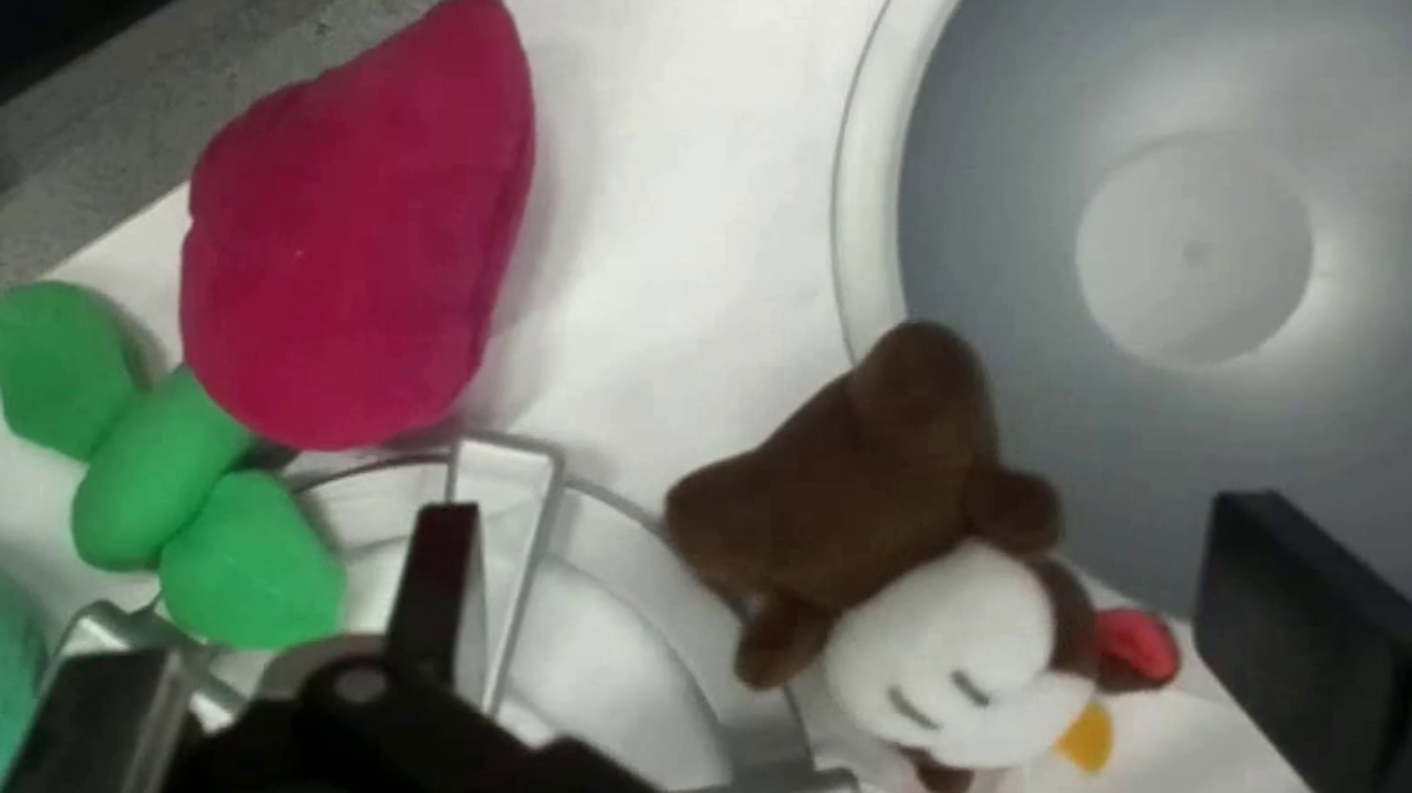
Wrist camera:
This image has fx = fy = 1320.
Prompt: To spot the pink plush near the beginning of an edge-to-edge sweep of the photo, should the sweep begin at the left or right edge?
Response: left

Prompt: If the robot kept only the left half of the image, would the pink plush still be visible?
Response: yes

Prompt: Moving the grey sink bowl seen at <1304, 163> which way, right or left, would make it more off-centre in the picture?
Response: right

